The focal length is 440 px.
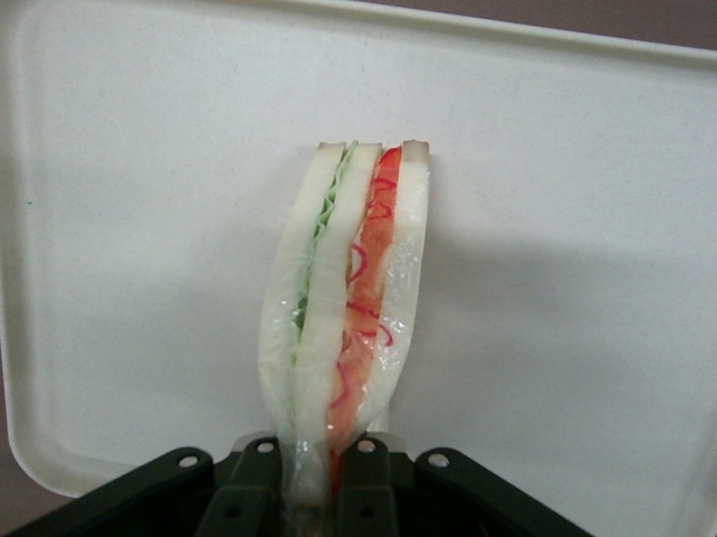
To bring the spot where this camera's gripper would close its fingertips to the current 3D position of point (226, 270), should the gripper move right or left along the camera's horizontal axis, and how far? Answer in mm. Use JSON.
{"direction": "left", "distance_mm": 55}

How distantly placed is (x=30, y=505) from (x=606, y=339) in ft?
1.120

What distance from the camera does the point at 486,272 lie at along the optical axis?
20.6cm

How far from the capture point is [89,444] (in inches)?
9.74

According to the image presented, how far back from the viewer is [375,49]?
186mm

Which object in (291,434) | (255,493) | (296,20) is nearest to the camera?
(255,493)

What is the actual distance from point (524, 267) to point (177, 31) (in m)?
0.189

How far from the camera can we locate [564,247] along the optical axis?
201mm

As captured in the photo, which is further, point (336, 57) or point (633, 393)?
point (633, 393)

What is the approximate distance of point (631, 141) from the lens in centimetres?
18.7

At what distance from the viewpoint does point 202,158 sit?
0.664 ft

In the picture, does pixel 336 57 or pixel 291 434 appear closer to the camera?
pixel 291 434

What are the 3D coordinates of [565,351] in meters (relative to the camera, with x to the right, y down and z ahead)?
(0.100, 0.038, 0.213)

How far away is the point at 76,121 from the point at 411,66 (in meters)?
0.157

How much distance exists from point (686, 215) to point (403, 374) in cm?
14.9

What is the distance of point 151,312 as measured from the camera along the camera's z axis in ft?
0.735

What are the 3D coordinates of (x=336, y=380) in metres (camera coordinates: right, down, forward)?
(-0.007, 0.029, 0.118)

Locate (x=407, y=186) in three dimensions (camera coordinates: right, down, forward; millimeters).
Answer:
(16, -32, 155)

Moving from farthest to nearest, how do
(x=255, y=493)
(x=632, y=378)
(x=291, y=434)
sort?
(x=632, y=378)
(x=291, y=434)
(x=255, y=493)

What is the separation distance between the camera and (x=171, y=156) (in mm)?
203

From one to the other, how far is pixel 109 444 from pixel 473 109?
26.3 centimetres

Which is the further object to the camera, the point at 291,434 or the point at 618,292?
the point at 618,292

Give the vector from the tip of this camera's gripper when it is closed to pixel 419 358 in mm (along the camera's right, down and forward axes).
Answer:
(41, -10, 56)

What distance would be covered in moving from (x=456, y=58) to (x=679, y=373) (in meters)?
0.184

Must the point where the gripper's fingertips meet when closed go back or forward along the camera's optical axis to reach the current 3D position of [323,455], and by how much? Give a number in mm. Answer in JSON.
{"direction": "back", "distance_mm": 52}

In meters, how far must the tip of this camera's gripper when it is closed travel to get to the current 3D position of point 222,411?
0.099

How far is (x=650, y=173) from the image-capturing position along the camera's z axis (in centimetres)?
19.0
